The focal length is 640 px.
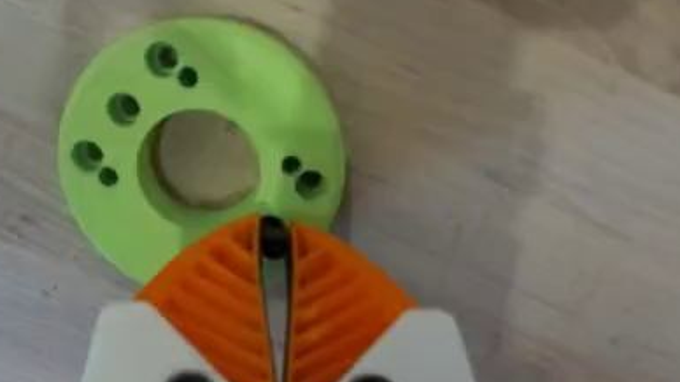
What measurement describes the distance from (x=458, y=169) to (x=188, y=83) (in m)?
0.095

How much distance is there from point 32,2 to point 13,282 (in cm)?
10.2

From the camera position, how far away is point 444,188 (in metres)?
0.226

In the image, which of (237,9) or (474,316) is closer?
(237,9)

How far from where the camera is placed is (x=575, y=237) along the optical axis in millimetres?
234

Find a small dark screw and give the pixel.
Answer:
(270, 240)

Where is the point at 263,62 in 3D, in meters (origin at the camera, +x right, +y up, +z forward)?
(-0.023, 0.038, 0.192)

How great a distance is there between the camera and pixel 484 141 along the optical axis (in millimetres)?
223

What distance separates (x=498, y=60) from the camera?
0.709 ft

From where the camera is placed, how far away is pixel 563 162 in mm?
226

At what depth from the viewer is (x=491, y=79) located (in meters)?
0.218

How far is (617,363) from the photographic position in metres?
0.249

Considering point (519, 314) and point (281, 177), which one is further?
point (519, 314)

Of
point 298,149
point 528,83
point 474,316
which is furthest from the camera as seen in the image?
point 474,316

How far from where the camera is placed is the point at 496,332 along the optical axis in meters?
0.242

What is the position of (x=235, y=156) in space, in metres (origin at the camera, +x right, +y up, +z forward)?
(-0.036, 0.012, 0.218)

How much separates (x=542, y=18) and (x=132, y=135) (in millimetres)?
133

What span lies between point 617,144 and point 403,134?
0.231 feet
